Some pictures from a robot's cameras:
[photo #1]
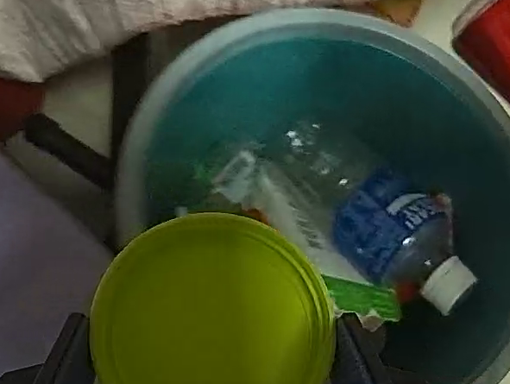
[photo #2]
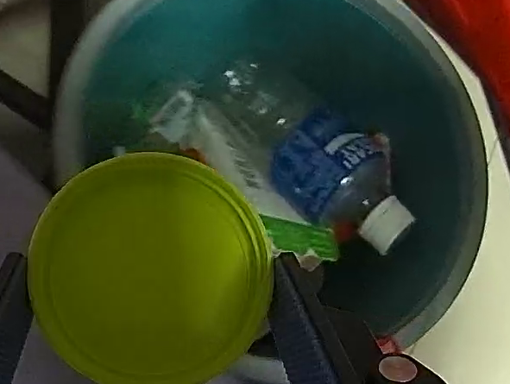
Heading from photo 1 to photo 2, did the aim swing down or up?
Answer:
down
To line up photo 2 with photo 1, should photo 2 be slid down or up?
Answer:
down
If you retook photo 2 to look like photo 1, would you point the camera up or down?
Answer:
up
